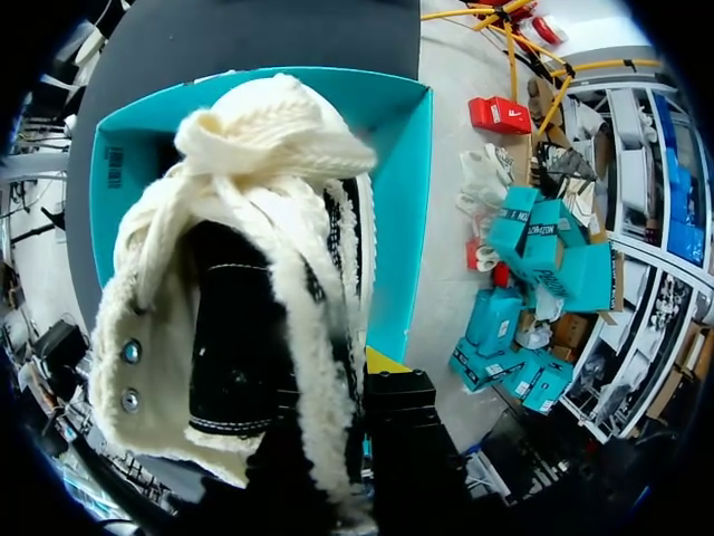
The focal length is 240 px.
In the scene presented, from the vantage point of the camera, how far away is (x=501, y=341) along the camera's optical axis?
4.112 ft

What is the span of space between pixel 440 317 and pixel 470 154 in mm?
966

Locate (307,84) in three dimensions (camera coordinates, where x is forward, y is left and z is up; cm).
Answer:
(12.6, 3.7, 12.8)

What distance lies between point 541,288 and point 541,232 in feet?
1.283

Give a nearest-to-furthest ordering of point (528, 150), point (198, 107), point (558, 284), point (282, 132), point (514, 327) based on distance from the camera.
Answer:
point (282, 132)
point (198, 107)
point (558, 284)
point (528, 150)
point (514, 327)

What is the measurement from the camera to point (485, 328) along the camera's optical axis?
4.086 feet

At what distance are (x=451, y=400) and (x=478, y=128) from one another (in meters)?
2.046

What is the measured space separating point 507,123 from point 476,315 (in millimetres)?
1150

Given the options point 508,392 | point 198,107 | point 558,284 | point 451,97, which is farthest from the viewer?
point 508,392

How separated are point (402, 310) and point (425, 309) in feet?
3.917

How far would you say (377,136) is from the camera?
220 mm

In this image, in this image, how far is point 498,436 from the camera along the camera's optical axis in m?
2.129

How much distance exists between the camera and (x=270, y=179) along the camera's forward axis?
0.066 metres

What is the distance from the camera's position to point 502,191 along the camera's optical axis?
1.133 m

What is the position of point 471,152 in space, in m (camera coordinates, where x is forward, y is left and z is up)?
(1.065, -0.607, 0.616)

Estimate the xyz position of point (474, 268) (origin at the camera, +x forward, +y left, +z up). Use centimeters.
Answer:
(121.2, -64.8, -1.5)

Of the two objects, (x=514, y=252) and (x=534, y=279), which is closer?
(x=514, y=252)

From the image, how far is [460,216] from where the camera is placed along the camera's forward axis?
1.179 meters

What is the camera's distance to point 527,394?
1.178 metres

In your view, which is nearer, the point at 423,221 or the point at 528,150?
the point at 423,221

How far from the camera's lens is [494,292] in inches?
49.71

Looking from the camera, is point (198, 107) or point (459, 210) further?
point (459, 210)

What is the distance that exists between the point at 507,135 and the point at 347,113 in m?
1.408
